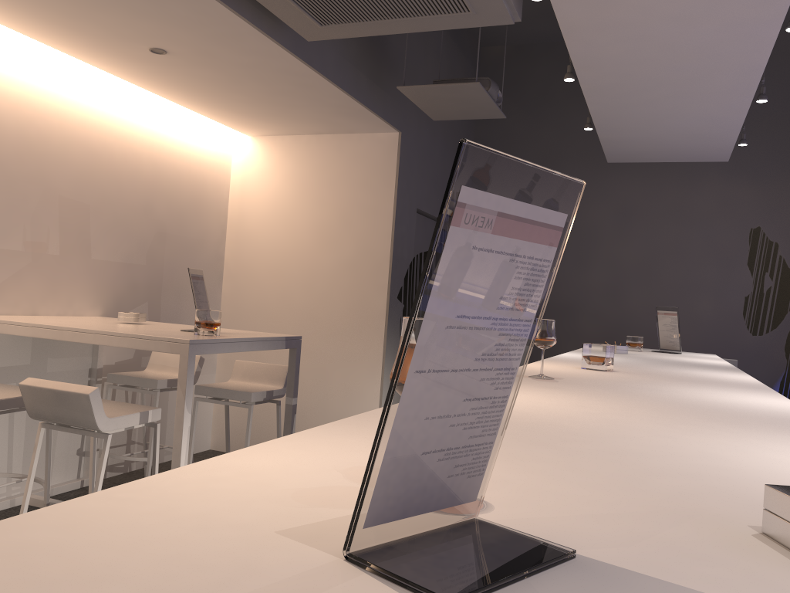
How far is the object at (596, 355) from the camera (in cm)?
281.8
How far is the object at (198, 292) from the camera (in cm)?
363.1
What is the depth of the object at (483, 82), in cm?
430.1
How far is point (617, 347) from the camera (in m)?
4.334
